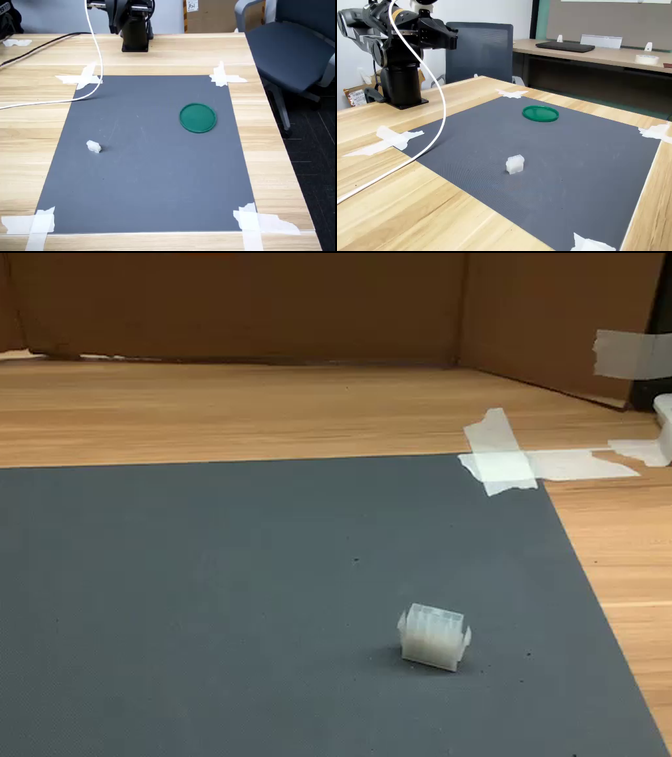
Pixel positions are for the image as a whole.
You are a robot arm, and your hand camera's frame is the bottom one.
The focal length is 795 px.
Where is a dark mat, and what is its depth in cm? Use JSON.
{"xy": [177, 635], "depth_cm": 36.3}
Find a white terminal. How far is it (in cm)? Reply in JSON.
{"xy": [435, 638], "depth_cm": 33.6}
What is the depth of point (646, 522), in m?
0.429
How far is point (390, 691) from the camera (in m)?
0.335
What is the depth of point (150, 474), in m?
0.467
